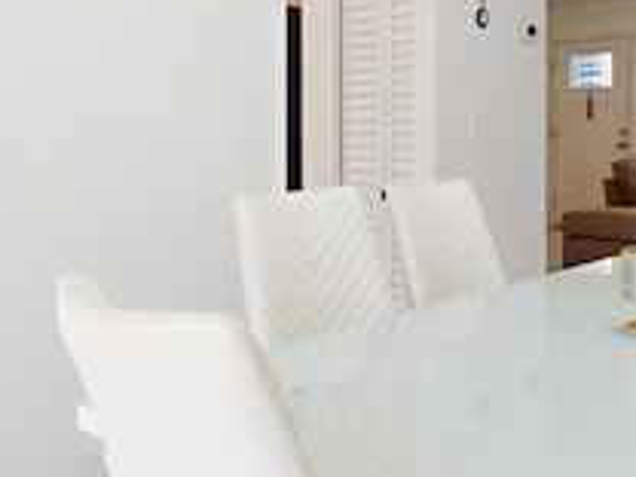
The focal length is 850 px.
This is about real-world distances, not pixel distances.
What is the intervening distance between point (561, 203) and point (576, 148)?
1.96 feet

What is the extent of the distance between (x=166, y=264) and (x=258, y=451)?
1.72 metres

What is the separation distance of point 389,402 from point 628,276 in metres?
0.60

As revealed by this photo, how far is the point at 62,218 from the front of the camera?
226 centimetres

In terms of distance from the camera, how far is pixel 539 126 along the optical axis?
11.8ft

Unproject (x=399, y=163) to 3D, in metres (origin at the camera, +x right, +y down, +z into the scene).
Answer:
(0.33, -0.30, 3.35)

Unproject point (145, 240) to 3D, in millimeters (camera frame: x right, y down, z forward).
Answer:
(-440, -8, 2404)

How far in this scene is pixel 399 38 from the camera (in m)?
3.31

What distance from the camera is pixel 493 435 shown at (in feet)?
3.69

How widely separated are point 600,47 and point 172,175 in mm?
6436

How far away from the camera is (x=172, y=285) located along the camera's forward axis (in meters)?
2.48

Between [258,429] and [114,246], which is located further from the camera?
[114,246]

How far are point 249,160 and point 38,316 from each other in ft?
2.30

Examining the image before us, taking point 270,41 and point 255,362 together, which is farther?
point 270,41

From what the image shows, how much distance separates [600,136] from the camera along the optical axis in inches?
312

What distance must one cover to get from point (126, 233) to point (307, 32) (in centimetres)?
172

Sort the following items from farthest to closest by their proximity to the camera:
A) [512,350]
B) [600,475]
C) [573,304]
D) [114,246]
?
[114,246]
[573,304]
[512,350]
[600,475]

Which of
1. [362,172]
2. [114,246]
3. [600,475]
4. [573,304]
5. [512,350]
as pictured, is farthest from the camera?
[362,172]

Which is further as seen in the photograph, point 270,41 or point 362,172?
point 362,172

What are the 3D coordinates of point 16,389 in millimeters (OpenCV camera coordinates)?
(-688, 341, 2245)

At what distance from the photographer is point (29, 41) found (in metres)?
2.16

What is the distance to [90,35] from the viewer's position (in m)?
2.25
